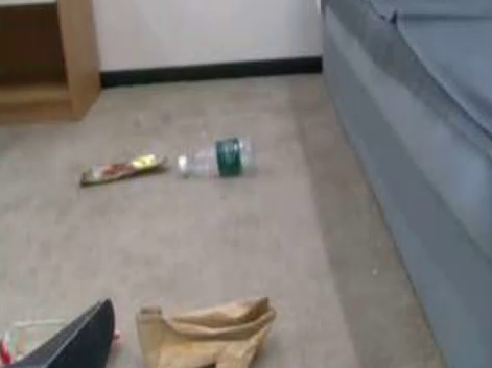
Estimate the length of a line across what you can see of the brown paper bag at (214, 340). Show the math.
Real size: about 16.8 cm
Opposite edges: (141, 347), (267, 336)
Size in the image = sqrt((267 - 141)^2 + (347 - 336)^2) = 126 px
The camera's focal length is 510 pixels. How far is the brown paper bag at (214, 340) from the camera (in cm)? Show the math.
Depth = focal length * real size / size in the image = 510 * 16.8 / 126 = 68.0 cm
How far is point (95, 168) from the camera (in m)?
1.239
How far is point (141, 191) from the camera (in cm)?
116.3
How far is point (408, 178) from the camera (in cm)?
74.1
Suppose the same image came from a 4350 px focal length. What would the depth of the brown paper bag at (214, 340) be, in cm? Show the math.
Depth = focal length * real size / size in the image = 4350 * 16.8 / 126 = 580.0 cm
